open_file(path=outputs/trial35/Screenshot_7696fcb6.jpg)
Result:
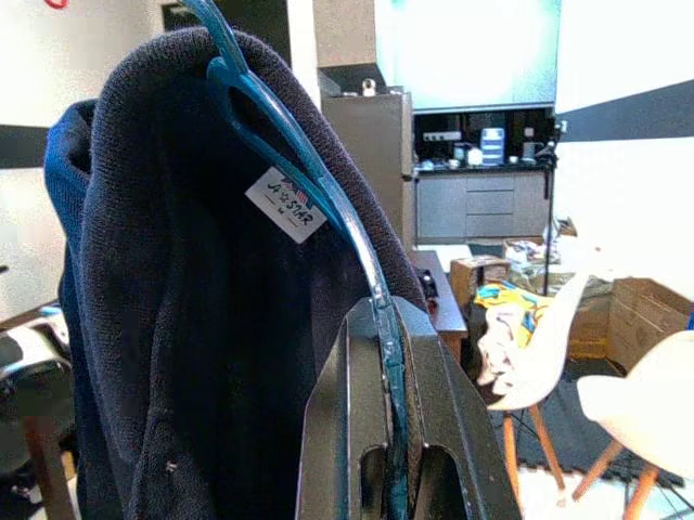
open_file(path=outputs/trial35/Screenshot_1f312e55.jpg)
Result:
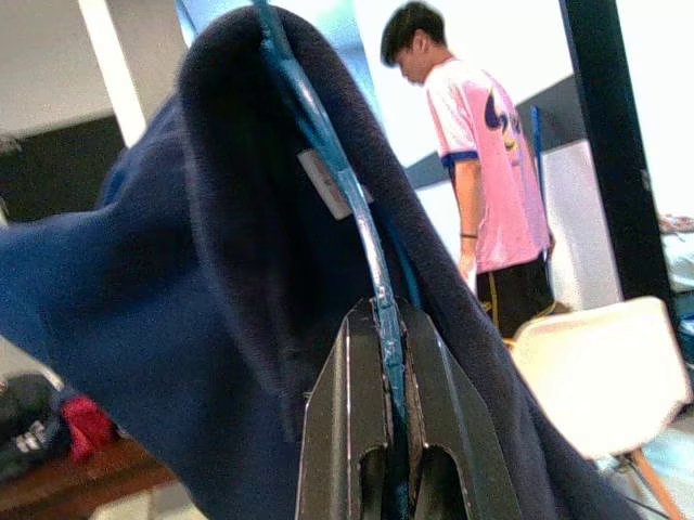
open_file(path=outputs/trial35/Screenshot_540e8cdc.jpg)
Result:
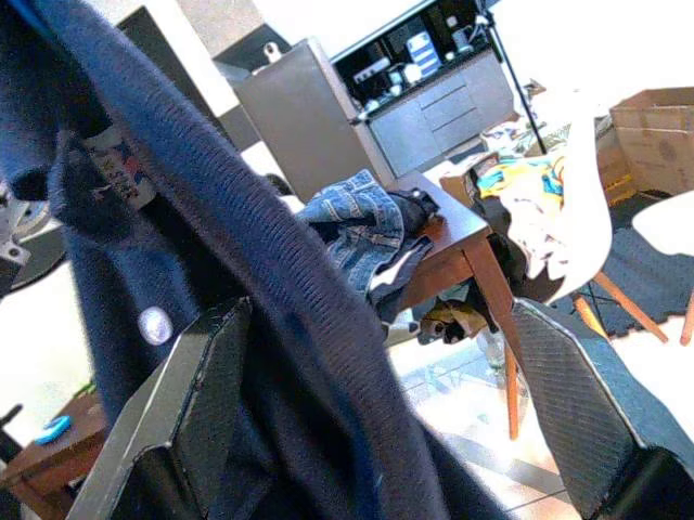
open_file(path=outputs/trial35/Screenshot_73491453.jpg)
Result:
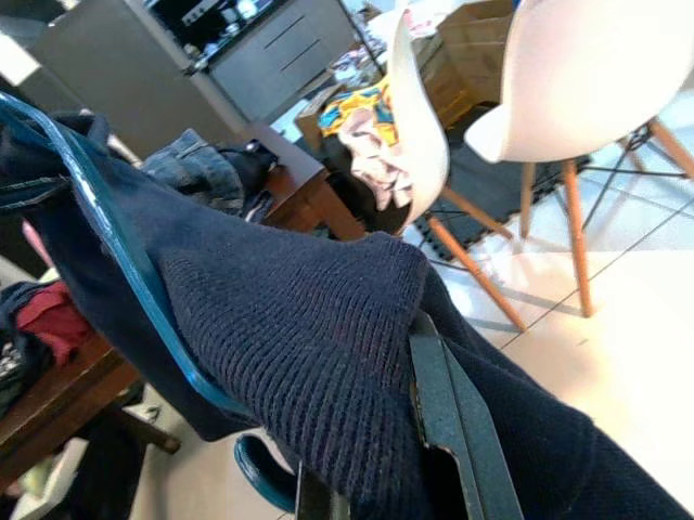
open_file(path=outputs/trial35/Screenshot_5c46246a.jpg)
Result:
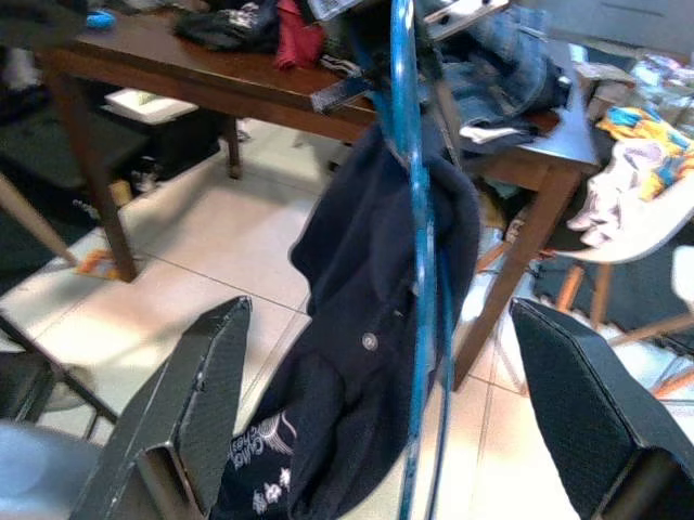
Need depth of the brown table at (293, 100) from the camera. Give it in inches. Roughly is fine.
Approximately 29 inches.
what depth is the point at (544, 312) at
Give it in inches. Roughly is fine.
Approximately 4 inches.
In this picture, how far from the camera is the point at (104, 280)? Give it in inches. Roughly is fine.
Approximately 50 inches.
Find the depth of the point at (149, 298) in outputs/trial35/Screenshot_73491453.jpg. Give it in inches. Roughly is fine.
Approximately 4 inches.
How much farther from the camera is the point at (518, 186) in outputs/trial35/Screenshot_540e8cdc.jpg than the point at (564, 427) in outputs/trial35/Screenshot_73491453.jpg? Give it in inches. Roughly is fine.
32 inches.
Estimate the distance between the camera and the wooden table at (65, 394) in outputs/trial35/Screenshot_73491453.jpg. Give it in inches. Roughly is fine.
Approximately 28 inches.
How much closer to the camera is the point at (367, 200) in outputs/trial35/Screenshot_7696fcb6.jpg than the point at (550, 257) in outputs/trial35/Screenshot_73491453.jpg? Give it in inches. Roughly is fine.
41 inches.
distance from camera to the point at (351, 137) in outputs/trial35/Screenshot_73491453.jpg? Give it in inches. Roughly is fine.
Approximately 35 inches.
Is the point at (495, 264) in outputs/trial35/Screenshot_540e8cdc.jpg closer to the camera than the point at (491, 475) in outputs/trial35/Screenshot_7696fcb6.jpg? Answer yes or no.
No.
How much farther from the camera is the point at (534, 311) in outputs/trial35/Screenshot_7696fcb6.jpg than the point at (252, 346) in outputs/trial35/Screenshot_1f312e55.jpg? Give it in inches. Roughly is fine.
36 inches.
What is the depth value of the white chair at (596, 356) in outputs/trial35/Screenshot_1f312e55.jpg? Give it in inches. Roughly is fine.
Approximately 33 inches.
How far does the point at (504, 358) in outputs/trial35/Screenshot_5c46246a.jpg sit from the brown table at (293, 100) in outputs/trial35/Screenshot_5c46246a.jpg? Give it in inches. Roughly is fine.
Approximately 34 inches.
